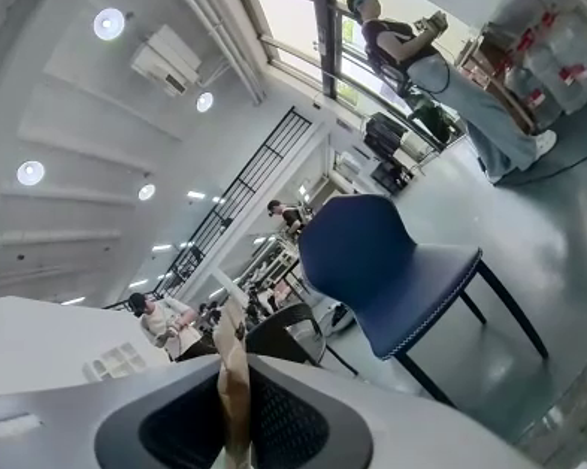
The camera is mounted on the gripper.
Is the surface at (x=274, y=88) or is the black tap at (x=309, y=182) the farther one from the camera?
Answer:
No black tap in this image
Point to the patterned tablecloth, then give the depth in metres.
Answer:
Not in frame
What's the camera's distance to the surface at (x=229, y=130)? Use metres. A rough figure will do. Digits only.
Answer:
6.5
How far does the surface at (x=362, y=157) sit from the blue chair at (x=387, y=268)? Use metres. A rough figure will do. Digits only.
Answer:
5.8
